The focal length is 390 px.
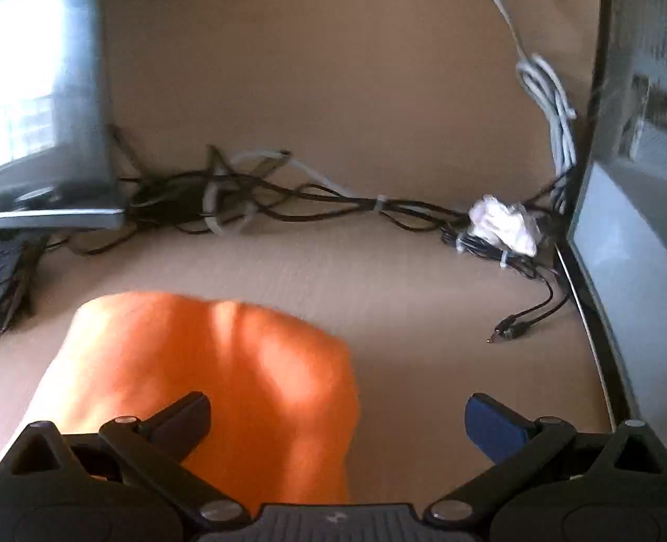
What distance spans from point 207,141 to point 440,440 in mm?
408

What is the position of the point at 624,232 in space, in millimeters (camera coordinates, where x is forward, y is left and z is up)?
(222, -205, 33)

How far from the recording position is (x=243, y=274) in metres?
0.355

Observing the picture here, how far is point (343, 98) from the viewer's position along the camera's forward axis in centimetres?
38.2

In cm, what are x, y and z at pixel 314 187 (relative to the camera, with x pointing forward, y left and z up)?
(42.5, 2.0, 9.2)

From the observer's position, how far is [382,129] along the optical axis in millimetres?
390

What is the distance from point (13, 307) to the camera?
1.029 ft

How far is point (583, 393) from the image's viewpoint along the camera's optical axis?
0.228 m

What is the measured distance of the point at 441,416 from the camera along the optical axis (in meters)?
0.227

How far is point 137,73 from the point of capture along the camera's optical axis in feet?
1.335

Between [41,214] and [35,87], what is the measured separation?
12.1 centimetres

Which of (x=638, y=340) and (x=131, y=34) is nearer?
(x=638, y=340)

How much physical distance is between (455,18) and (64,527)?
0.419m

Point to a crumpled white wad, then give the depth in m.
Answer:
(505,221), 0.334 m

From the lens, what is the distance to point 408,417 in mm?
228

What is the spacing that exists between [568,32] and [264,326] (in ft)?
1.255

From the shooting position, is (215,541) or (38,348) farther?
(38,348)

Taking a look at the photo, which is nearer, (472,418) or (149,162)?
(472,418)
